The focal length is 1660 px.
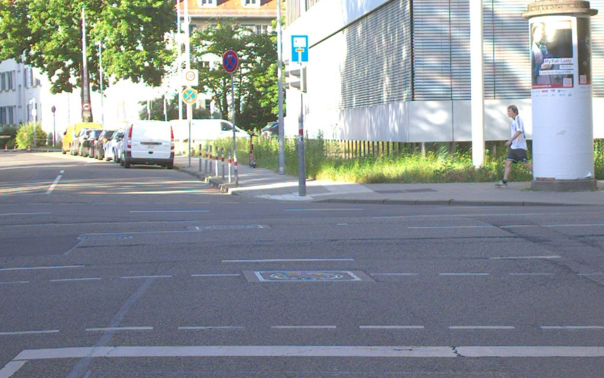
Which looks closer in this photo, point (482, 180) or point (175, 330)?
point (175, 330)

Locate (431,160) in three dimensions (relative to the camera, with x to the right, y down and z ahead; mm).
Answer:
(3230, -696, 41198)

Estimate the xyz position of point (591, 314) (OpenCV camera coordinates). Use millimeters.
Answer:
(2406, 1038, 13726)

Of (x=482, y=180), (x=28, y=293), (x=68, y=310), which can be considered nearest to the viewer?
(x=68, y=310)

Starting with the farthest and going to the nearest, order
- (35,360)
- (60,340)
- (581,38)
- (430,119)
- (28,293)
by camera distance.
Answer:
(430,119) → (581,38) → (28,293) → (60,340) → (35,360)

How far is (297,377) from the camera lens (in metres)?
10.4

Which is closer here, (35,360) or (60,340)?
(35,360)

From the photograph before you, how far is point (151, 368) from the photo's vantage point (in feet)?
35.0

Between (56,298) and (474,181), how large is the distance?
994 inches

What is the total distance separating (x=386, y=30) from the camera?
55242 mm

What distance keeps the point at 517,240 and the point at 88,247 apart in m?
5.50

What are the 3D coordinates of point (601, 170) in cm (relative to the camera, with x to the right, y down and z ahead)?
(655, -40, 3607)

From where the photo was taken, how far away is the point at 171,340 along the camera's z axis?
12.1 m

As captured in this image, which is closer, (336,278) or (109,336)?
(109,336)

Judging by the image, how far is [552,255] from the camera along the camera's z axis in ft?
62.7

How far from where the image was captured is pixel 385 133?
182ft

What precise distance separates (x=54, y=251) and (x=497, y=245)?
545 cm

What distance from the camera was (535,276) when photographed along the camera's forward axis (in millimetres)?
16830

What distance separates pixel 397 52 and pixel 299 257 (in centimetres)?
3471

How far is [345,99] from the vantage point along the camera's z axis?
68947 millimetres

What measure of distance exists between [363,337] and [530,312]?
6.88ft

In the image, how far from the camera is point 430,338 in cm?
1233

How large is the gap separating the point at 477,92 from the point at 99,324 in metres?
34.8
